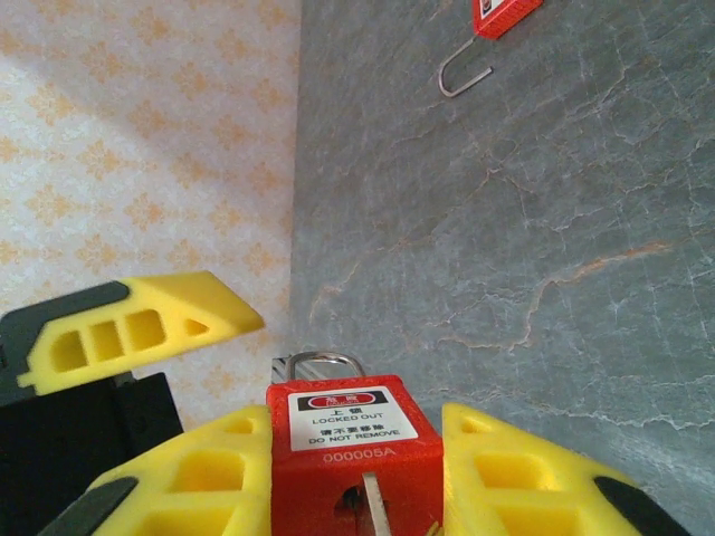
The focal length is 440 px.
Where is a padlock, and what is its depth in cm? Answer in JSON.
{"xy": [346, 429], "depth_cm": 8.1}
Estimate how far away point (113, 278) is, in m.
0.666
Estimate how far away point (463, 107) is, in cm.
34.6
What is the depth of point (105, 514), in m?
0.056
